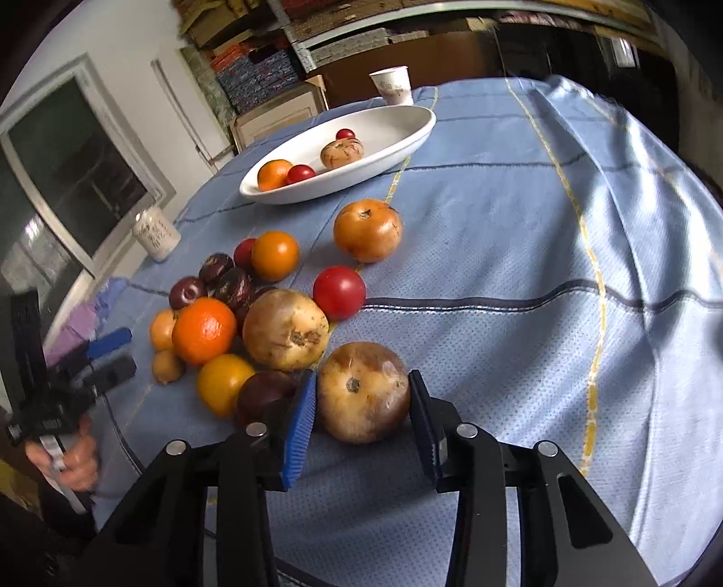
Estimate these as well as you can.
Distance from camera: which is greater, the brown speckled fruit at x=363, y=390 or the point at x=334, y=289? point at x=334, y=289
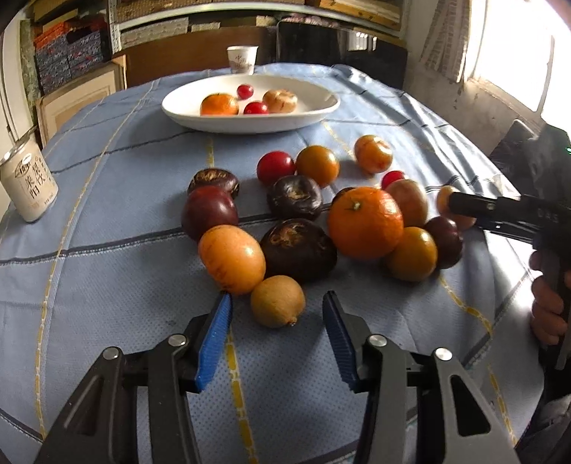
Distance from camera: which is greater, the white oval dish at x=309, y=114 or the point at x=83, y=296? white oval dish at x=309, y=114
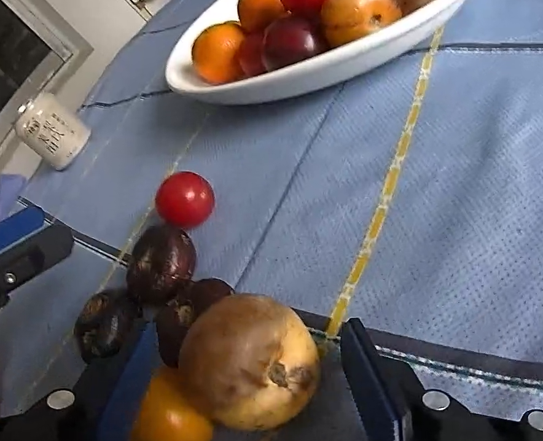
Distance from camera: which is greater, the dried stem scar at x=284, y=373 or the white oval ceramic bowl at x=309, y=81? white oval ceramic bowl
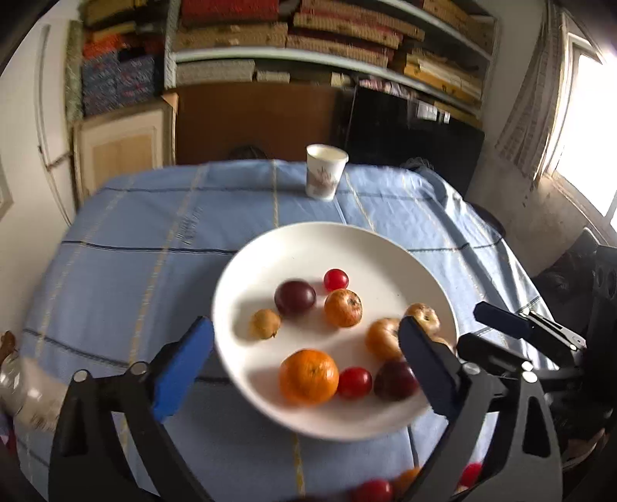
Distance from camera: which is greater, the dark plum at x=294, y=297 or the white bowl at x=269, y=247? white bowl
